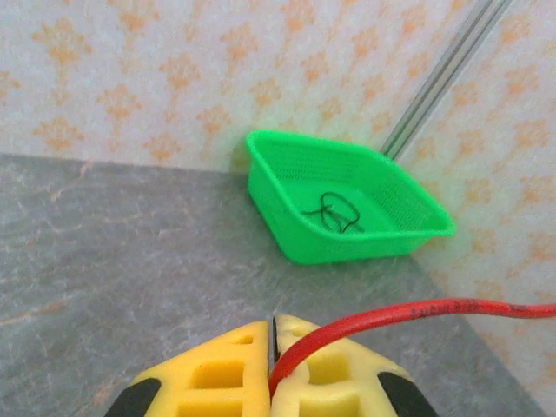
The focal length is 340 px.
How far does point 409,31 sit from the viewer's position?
59.1cm

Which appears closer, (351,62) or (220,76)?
(220,76)

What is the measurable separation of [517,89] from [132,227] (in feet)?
2.16

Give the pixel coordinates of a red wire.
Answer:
[391, 311]

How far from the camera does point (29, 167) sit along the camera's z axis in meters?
0.45

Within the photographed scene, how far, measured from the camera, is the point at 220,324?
0.39 m

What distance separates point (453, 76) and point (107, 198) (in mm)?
656

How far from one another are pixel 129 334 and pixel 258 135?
363 mm

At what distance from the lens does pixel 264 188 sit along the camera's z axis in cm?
52.4

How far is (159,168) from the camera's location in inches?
22.06

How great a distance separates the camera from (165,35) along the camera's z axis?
441mm

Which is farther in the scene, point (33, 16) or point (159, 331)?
point (33, 16)

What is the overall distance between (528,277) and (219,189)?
0.54 meters

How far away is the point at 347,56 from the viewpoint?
0.58m

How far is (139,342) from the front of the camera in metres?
0.33

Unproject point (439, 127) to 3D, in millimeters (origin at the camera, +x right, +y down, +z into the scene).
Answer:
(338, -168, 694)

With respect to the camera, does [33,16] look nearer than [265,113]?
Yes

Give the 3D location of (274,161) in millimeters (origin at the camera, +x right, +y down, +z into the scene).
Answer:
(0, -88, 629)
